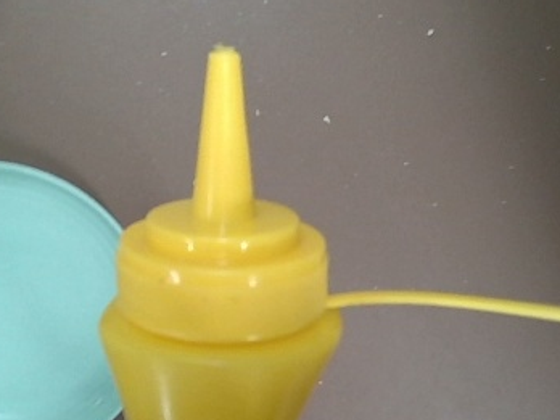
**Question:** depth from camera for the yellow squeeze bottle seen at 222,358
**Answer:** 0.095 metres

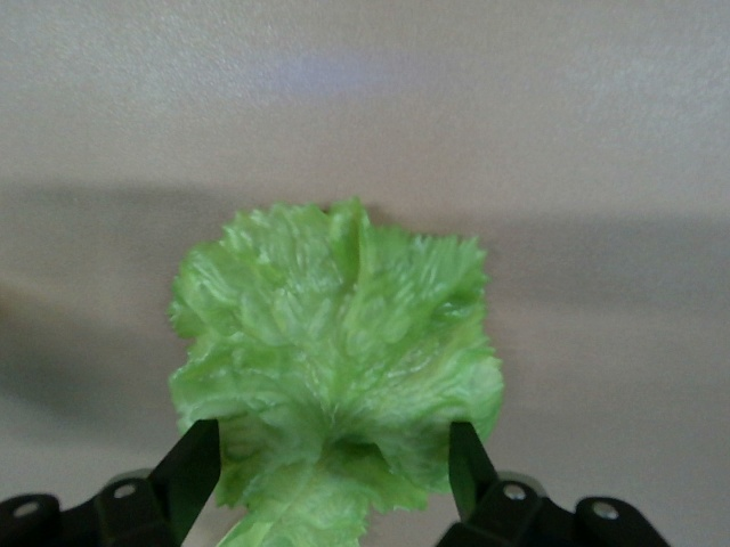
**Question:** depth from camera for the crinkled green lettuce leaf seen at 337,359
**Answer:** 0.136 metres

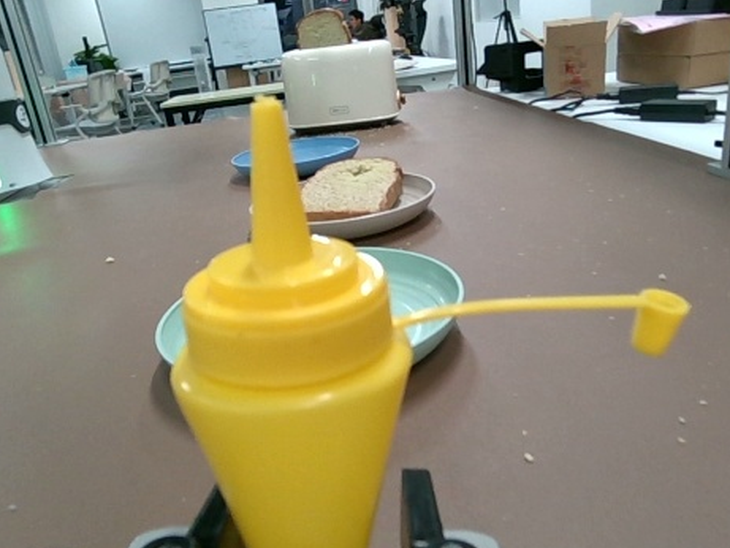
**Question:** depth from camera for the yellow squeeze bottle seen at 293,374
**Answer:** 0.097 metres

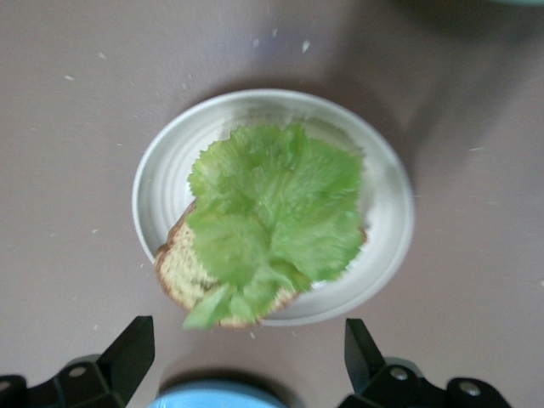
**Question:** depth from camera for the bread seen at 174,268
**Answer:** 0.249 metres

